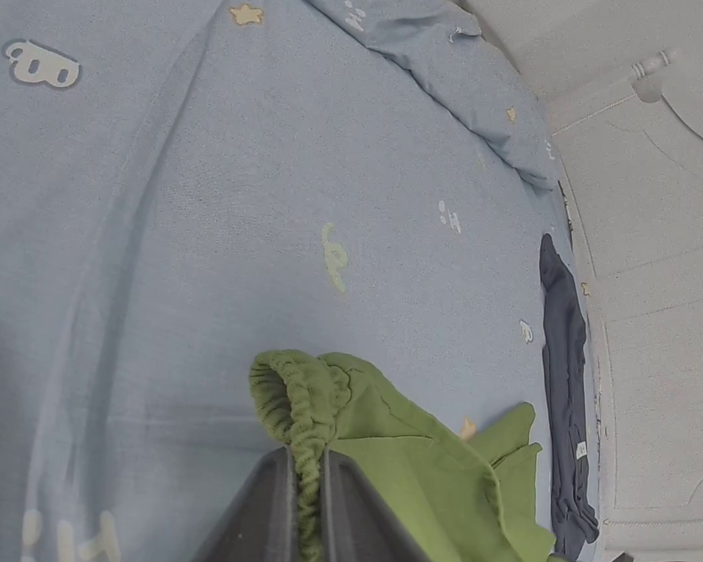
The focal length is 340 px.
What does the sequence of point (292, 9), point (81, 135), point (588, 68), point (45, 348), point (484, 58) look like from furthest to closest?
point (588, 68)
point (484, 58)
point (292, 9)
point (81, 135)
point (45, 348)

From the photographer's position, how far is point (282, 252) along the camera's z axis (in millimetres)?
217

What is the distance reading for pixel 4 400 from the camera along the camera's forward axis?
0.306 ft

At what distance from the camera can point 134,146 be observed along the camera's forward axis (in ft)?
0.529

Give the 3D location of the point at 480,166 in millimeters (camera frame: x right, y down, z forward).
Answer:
(216, -188, 538)

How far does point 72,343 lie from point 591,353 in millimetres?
1070

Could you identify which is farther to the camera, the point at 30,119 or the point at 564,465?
the point at 564,465

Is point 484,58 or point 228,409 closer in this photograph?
point 228,409

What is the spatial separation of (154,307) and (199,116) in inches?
5.14

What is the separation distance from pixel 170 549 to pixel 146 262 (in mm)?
145

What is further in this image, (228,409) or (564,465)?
(564,465)

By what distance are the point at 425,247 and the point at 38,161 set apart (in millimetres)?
318

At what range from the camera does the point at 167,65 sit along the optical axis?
186mm

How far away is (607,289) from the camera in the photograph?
863mm

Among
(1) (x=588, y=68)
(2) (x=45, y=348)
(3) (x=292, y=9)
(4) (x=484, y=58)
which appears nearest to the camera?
(2) (x=45, y=348)

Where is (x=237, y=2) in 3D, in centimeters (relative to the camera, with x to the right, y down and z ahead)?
(-9.9, -26.1, 25.0)

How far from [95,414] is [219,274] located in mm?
97

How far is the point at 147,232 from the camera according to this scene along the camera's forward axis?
6.21 inches

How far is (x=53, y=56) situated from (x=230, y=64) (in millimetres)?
130

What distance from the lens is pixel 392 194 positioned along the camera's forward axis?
32.4 cm

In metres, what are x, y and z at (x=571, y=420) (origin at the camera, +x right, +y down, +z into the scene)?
(0.416, 0.258, 0.561)

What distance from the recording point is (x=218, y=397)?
0.164 m

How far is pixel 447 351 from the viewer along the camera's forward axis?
1.063ft
